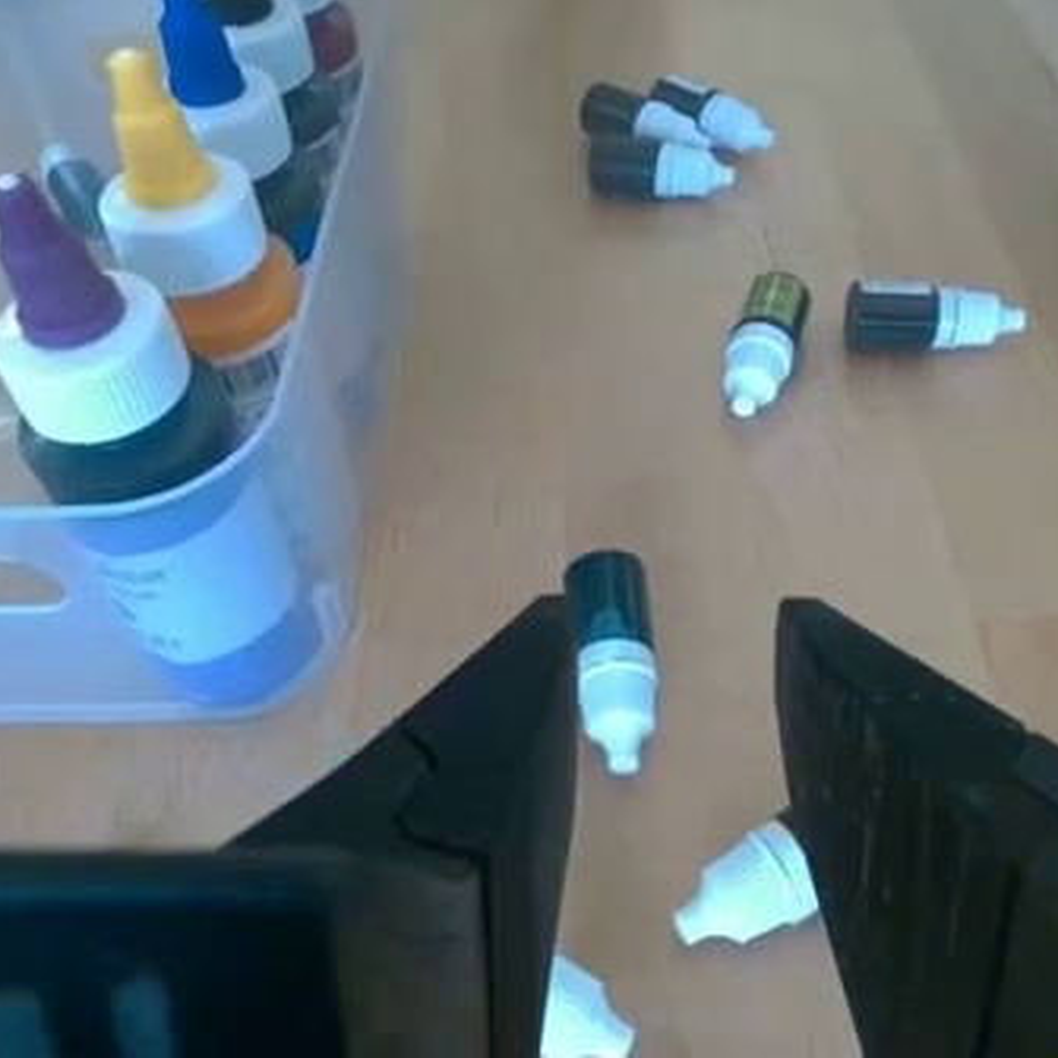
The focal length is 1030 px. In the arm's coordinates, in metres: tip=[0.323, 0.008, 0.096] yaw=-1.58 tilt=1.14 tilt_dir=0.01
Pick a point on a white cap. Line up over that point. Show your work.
White cap: at (756, 898)
Going straight down, the gripper lands at: (671, 1001)
Error right in the image ~ 0.016 m
Error up in the image ~ 0.013 m
Image right, in the arm's axes = (cos(yaw), sin(yaw)) = (cos(-1.58), sin(-1.58)) = (-0.009, -1.000)
Image up, in the arm's axes = (-sin(yaw), cos(yaw)) = (1.000, -0.009)
Move = error right * image right + error up * image up = 0.016 * (-0.009, -1.000) + 0.013 * (1.000, -0.009) = (0.013, -0.016) m
Target = tip + move = (0.323, 0.008) + (0.013, -0.016) = (0.336, -0.008) m
Distance to move = sqrt(0.013**2 + (-0.016)**2) = 0.021 m
Lined up already (within 0.02 m)? 0.021 >= 0.02, so no
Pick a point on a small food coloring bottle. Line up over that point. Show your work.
Small food coloring bottle: at (762, 345)
Going straight down, the gripper lands at: (671, 1001)
Error right in the image ~ 0.034 m
Error up in the image ~ 0.157 m
Image right, in the arm's axes = (cos(yaw), sin(yaw)) = (cos(-1.58), sin(-1.58)) = (-0.009, -1.000)
Image up, in the arm's axes = (-sin(yaw), cos(yaw)) = (1.000, -0.009)
Move = error right * image right + error up * image up = 0.034 * (-0.009, -1.000) + 0.157 * (1.000, -0.009) = (0.157, -0.035) m
Target = tip + move = (0.323, 0.008) + (0.157, -0.035) = (0.480, -0.027) m
Distance to move = sqrt(0.157**2 + (-0.035)**2) = 0.161 m
Lined up already (within 0.02 m)? 0.161 >= 0.02, so no
